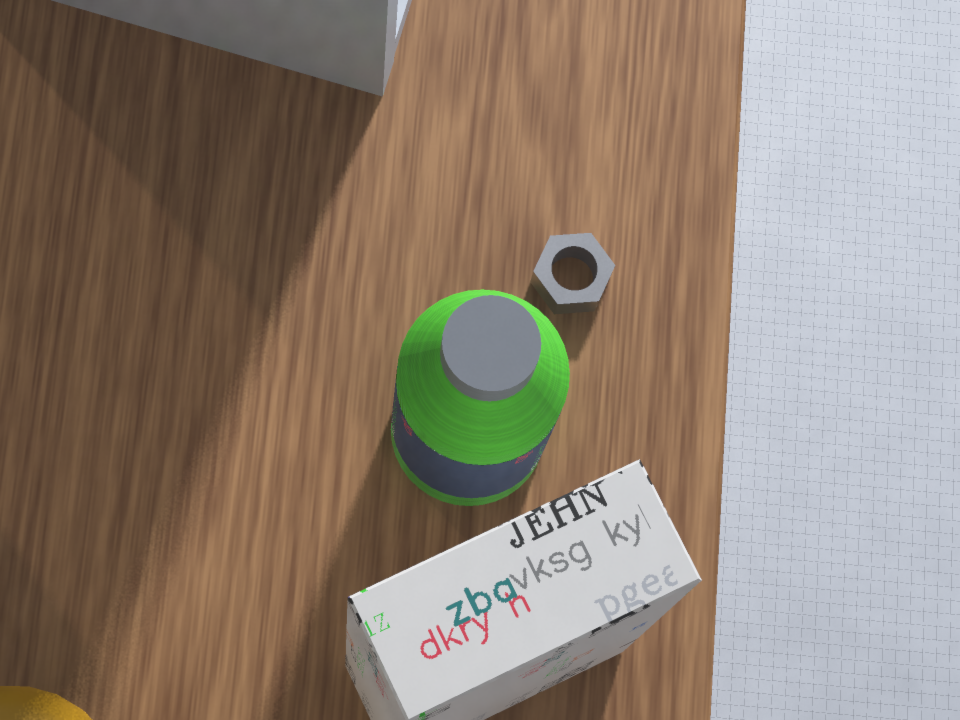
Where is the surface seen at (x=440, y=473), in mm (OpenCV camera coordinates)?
(-13, 38, 701)

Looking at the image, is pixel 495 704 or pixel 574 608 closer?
pixel 574 608

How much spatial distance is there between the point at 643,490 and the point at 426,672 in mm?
78

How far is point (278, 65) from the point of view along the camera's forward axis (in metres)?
0.780

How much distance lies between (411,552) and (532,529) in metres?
0.170

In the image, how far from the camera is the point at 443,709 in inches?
22.65

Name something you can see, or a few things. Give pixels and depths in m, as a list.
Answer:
- box [519, 604]: 0.568 m

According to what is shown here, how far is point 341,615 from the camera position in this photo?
731 millimetres

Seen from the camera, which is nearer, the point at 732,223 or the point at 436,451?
the point at 436,451

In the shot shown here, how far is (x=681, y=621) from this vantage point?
2.422ft

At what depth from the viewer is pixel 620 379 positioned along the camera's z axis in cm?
75.9

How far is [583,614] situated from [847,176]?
117.9 cm

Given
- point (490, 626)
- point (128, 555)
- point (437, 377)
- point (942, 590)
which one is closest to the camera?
point (490, 626)

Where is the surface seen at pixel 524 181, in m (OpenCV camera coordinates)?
(0.016, -0.066, 0.775)

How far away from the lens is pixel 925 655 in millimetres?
1602

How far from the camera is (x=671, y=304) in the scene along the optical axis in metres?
0.767

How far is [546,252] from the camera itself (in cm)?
75.5

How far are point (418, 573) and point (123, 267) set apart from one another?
0.237m
